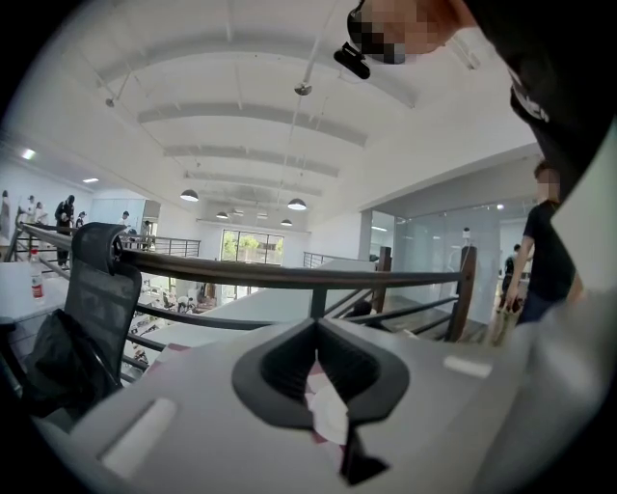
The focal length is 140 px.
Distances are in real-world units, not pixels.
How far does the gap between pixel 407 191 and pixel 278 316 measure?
259.5cm

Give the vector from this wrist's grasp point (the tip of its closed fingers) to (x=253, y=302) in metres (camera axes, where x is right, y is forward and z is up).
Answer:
(-0.742, 1.590, -0.647)

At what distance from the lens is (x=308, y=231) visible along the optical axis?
5.387m

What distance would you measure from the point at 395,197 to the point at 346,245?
183.1cm

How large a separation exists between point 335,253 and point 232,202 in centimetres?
414.5

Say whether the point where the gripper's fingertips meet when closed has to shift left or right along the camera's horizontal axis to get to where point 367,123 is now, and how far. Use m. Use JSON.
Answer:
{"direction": "right", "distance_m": 1.095}

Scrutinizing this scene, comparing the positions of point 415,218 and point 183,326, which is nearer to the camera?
point 183,326

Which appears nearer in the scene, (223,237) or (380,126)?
(380,126)

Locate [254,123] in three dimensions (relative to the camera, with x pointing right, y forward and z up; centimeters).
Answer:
(-117.8, 234.9, 255.3)

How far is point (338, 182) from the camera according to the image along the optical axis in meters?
4.103

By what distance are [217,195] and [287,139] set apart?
3320 millimetres

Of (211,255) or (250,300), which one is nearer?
(250,300)

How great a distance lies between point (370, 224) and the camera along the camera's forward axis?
3.464 metres

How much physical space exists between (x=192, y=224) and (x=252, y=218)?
2271 mm

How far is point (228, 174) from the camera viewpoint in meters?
3.960

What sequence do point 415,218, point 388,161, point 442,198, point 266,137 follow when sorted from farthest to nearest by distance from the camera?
1. point 415,218
2. point 266,137
3. point 442,198
4. point 388,161

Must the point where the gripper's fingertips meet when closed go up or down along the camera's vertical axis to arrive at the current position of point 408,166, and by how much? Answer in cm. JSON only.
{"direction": "up", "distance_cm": 124.1}

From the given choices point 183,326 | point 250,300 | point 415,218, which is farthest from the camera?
point 415,218

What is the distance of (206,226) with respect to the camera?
181.77 inches

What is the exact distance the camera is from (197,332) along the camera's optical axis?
0.915 metres

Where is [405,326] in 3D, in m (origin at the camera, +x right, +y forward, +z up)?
(1.634, 2.096, -1.387)

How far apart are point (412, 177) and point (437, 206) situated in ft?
6.498

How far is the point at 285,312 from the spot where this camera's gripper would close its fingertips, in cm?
186.5

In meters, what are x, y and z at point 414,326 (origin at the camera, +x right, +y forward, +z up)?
(1.820, 2.084, -1.414)

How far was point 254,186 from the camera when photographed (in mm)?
4456

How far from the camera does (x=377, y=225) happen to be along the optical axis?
3971 millimetres

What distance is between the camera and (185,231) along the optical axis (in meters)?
4.227
